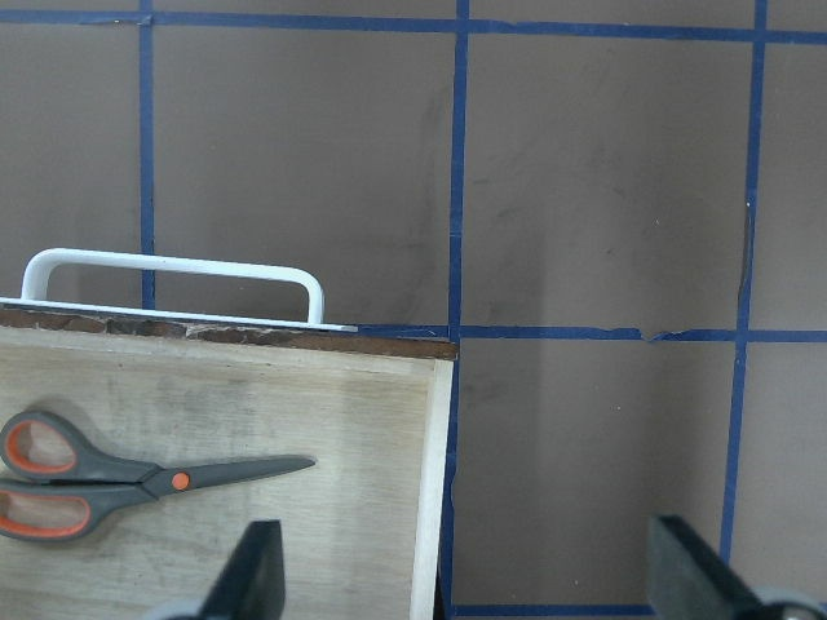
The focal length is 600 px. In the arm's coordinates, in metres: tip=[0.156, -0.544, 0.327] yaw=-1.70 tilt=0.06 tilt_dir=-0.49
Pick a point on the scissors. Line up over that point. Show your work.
Scissors: pixel (79, 485)
Spot straight below the gripper: (431, 402)
Gap right in the image ≈ -0.210 m
Gap up in the image ≈ -0.052 m
Image right, in the arm's axes = (cos(yaw), sin(yaw)) = (cos(-1.70), sin(-1.70)) = (-0.129, -0.992)
Image up, in the arm's axes = (-sin(yaw), cos(yaw)) = (0.992, -0.129)
Move = gap right × image right + gap up × image up = -0.210 × (-0.129, -0.992) + (-0.052) × (0.992, -0.129) = (-0.024, 0.215) m
Target = tip + move = (0.156, -0.544) + (-0.024, 0.215) = (0.132, -0.329) m
Length of the move = √((-0.024)² + 0.215²) = 0.216 m
Already lined up (within 0.02 m)? 0.216 ≥ 0.02, so no
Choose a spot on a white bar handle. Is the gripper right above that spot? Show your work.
White bar handle: pixel (41, 265)
Spot straight below the gripper: (431, 402)
Gap right in the image ≈ -0.218 m
Gap up in the image ≈ 0.080 m
Image right, in the arm's axes = (cos(yaw), sin(yaw)) = (cos(-1.70), sin(-1.70)) = (-0.129, -0.992)
Image up, in the arm's axes = (-sin(yaw), cos(yaw)) = (0.992, -0.129)
Move = gap right × image right + gap up × image up = -0.218 × (-0.129, -0.992) + 0.080 × (0.992, -0.129) = (0.107, 0.206) m
Target = tip + move = (0.156, -0.544) + (0.107, 0.206) = (0.263, -0.338) m
Length of the move = √(0.107² + 0.206²) = 0.232 m
Lined up (within 0.02 m)? 0.232 ≥ 0.02, so no
